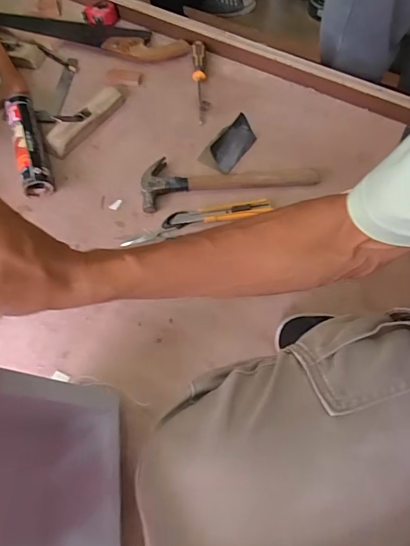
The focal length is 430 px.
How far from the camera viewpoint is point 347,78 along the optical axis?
2.716 feet

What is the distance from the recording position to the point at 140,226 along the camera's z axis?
0.737 metres

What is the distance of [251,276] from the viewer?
0.349 metres

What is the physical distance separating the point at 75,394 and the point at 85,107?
23.10 inches

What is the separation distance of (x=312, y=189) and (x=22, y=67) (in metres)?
0.670

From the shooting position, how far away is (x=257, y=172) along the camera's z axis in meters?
0.763

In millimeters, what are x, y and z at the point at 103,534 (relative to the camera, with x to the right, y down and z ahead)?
(-107, 272, 516)

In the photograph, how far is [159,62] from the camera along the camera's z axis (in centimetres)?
89.9

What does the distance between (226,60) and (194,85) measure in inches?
4.65

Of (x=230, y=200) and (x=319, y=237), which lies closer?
(x=319, y=237)

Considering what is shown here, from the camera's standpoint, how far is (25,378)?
0.435m

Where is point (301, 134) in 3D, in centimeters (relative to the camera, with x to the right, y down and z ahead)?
(19.8, -28.9, 82.7)

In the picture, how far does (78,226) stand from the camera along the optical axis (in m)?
0.728

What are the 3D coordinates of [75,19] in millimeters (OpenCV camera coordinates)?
(-310, -616, 958)

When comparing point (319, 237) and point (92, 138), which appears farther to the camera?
point (92, 138)

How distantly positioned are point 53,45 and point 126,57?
17.4 centimetres

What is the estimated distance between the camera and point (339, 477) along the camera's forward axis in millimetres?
248

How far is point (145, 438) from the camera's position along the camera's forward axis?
0.592 m

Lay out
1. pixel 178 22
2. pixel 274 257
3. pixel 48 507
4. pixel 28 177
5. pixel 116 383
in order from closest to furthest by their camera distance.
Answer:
pixel 274 257, pixel 48 507, pixel 116 383, pixel 28 177, pixel 178 22

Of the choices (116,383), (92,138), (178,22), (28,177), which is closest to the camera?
(116,383)

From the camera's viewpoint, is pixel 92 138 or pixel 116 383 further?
pixel 92 138

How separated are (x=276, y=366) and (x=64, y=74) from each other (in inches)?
33.11

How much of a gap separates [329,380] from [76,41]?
95.3cm
